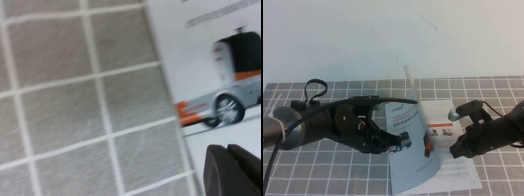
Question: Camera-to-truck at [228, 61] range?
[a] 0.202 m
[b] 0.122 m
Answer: [a] 0.202 m

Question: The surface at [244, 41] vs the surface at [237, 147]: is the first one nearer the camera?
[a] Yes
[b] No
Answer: [b] No

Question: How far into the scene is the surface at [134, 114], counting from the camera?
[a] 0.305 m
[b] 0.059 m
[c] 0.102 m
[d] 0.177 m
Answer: [d] 0.177 m

